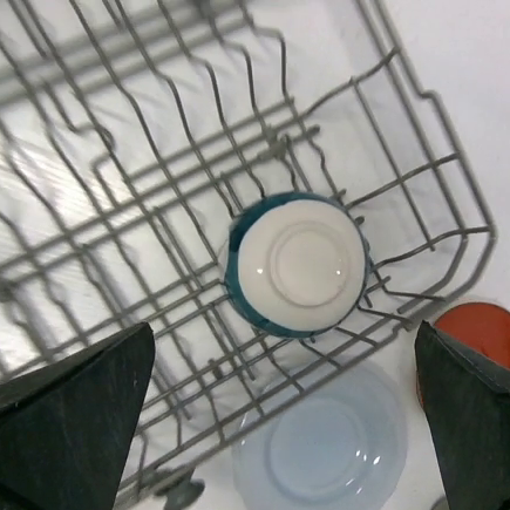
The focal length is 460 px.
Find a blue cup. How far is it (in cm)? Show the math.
Pixel: (296, 264)
Edges: (296, 192), (296, 338)
Apparent size = 338 - 192 = 146 px
Actual size ~ 10.4 cm
Distance = focal length * actual size / apparent size = 460 * 10.4 / 146 = 32.8 cm
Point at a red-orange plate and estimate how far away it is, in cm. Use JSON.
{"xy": [483, 340], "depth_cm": 42.3}
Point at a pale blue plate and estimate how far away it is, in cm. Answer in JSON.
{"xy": [325, 451], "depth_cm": 39.0}
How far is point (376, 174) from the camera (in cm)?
40.2
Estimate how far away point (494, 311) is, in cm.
42.0
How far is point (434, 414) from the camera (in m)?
0.130
